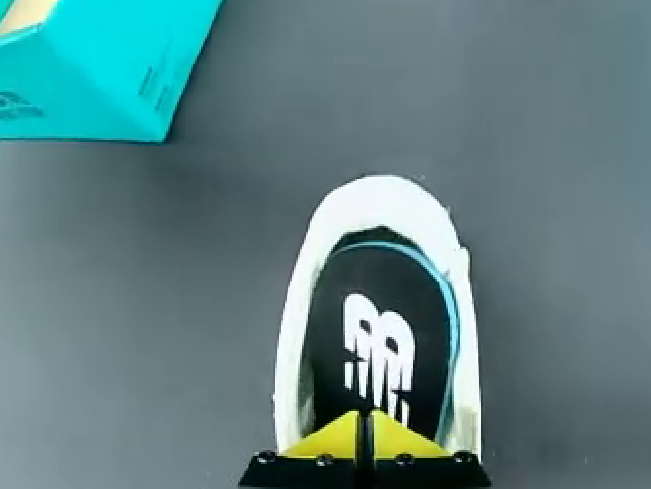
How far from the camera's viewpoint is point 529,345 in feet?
0.702

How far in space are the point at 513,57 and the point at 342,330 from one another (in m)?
0.229

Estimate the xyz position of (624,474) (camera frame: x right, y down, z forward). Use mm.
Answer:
(196, 154, 187)

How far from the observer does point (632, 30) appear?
9.42 inches

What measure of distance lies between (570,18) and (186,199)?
320 mm

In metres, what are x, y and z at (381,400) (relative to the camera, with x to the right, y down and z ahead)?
(0.020, 0.058, 0.144)

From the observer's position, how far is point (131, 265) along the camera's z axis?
0.841ft

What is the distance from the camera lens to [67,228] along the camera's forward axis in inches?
10.65

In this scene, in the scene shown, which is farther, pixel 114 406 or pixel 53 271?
pixel 53 271

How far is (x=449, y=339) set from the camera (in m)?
0.134

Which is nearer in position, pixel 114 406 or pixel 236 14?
pixel 114 406

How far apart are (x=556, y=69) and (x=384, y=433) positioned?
0.274m

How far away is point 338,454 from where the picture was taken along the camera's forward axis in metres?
0.081

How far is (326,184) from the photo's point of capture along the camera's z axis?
24.7 centimetres

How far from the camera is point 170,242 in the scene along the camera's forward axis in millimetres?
255

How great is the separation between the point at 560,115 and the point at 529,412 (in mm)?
195

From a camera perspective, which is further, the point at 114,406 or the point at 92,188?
the point at 92,188

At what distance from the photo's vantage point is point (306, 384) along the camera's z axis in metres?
0.151

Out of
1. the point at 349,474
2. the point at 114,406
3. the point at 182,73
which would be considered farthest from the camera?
the point at 182,73

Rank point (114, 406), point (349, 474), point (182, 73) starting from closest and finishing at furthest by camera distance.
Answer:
1. point (349, 474)
2. point (114, 406)
3. point (182, 73)

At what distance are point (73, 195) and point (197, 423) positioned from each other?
7.63 inches

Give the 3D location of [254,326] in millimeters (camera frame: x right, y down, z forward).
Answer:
(-43, 48, 238)

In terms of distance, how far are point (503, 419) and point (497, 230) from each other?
114 millimetres
